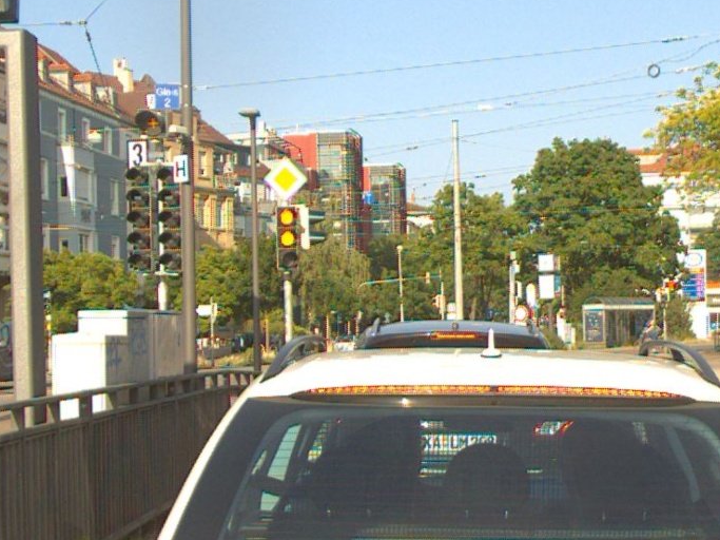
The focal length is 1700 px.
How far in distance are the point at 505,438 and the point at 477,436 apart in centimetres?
11

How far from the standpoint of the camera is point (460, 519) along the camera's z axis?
3.33m

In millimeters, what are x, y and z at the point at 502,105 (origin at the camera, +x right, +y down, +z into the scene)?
(4873, -5349, 58253)

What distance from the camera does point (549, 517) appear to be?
3484 millimetres

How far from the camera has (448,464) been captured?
345 centimetres

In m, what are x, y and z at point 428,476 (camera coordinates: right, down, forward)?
(0.14, 0.40, 3.48)

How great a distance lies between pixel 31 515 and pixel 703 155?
2518 inches

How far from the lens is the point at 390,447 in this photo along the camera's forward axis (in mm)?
3915

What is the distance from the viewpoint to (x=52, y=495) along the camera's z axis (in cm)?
844

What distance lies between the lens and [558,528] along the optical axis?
3.33 m

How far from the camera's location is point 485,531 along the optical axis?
3457 millimetres

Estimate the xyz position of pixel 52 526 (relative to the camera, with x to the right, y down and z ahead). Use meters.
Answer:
(-1.50, 1.20, 8.41)

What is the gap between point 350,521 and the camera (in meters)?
3.60

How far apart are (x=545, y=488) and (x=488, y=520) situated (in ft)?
0.80

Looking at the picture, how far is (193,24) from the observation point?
45.7ft
